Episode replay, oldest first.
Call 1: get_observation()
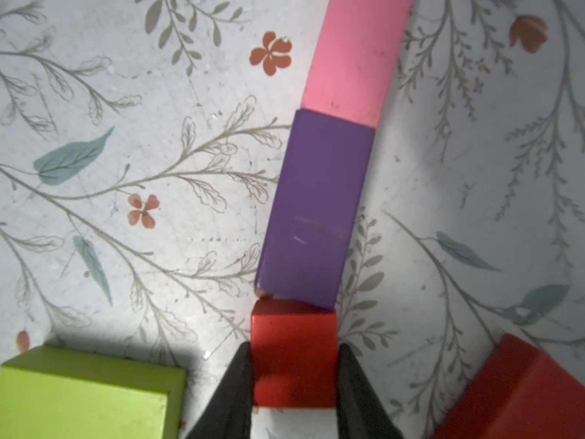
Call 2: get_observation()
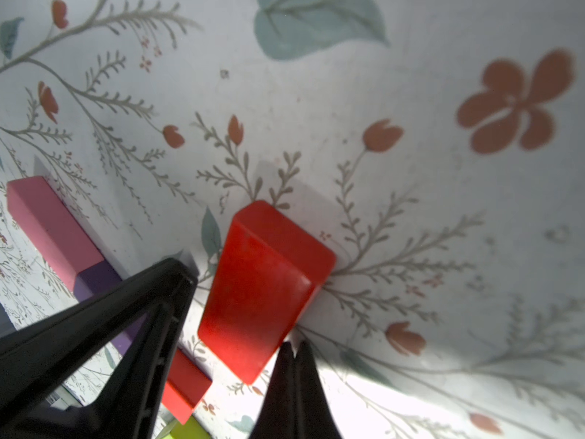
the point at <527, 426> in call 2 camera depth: 6.4 centimetres.
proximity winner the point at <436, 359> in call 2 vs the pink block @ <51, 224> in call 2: The point at <436, 359> in call 2.
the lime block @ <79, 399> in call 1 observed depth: 8.6 centimetres.
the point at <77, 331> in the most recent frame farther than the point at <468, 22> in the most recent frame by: 2.9 centimetres.
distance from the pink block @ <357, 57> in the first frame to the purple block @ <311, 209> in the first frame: 5.1 centimetres.
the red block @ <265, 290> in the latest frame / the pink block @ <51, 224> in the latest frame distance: 14.2 centimetres.
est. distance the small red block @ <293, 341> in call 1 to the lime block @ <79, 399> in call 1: 7.4 centimetres.
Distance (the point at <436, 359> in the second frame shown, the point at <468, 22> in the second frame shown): 7.5 centimetres.
